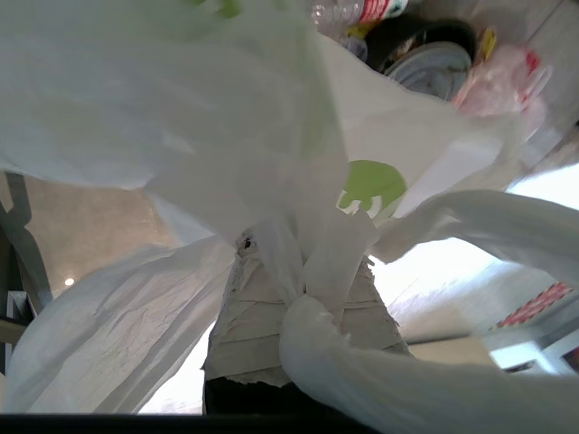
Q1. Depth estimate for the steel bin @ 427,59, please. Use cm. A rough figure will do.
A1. 52

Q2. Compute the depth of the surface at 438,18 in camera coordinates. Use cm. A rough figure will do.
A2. 50

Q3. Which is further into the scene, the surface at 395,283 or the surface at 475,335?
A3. surface at 475,335

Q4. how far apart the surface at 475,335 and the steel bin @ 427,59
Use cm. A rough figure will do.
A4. 175

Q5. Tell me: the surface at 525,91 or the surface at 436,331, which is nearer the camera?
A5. surface at 525,91

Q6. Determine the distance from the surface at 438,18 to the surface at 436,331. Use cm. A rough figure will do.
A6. 145

